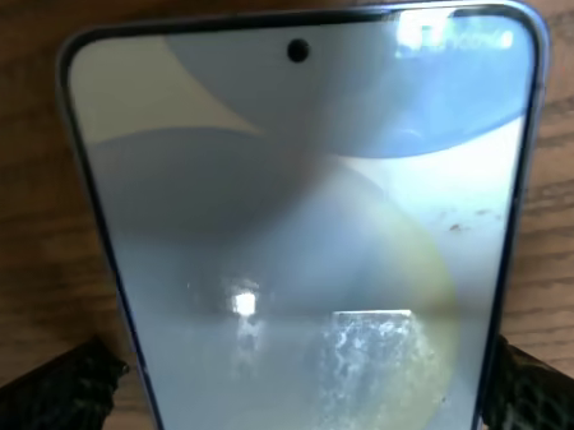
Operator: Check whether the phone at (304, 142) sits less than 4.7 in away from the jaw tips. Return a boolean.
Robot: True
